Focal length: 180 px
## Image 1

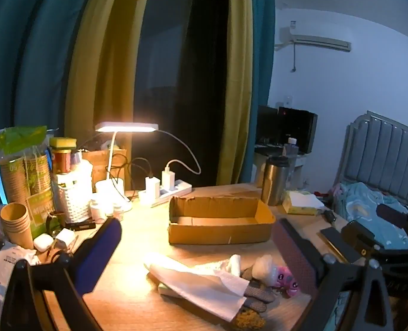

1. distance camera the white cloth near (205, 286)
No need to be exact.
0.25 metres
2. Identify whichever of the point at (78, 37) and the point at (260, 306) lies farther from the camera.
the point at (78, 37)
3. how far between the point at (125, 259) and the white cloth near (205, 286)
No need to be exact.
0.19 metres
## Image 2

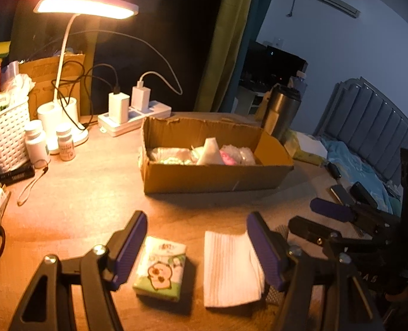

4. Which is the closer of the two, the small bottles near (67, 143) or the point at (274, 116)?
the small bottles near (67, 143)
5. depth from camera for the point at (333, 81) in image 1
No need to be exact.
1.59 metres
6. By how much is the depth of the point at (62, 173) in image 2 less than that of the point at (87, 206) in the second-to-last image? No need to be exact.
0.18 metres
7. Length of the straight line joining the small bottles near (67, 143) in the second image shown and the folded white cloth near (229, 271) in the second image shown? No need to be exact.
0.31 metres
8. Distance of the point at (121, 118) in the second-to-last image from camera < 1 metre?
yes
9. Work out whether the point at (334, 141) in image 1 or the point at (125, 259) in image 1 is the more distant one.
the point at (334, 141) in image 1
